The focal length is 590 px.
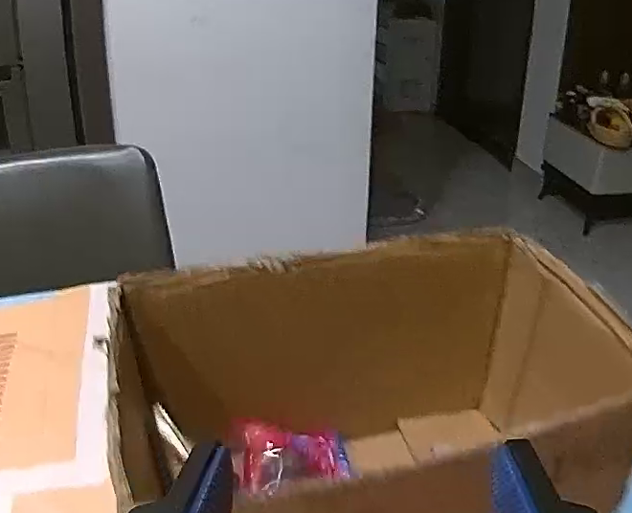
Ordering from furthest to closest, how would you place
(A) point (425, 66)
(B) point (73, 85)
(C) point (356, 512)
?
(A) point (425, 66)
(B) point (73, 85)
(C) point (356, 512)

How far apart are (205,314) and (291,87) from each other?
41.59 inches

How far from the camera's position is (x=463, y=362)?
0.37 meters

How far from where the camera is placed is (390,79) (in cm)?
343.5

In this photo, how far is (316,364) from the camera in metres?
0.34

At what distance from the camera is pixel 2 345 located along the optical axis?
1.558 ft

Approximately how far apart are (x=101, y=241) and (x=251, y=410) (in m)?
0.34

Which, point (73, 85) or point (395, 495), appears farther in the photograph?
point (73, 85)

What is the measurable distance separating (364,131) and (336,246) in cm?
31.2

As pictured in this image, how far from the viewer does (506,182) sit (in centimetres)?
261.6

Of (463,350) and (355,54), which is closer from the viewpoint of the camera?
(463,350)

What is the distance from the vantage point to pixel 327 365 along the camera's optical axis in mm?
340

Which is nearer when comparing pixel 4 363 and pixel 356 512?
pixel 356 512

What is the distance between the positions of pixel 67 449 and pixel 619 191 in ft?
7.40

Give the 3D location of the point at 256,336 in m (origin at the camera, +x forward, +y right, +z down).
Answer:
(0.318, -0.033, 0.043)

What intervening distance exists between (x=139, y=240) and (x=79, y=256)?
6.8 centimetres

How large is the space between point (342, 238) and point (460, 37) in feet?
7.09

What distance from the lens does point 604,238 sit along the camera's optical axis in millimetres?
2166

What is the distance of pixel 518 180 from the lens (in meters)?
2.64

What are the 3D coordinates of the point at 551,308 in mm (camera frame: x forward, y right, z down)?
(307, 130, 28)

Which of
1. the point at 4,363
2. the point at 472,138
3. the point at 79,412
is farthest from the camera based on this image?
the point at 472,138

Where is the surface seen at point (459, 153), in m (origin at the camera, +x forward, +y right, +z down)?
(2.935, 0.727, -0.536)

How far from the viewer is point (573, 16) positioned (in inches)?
83.16
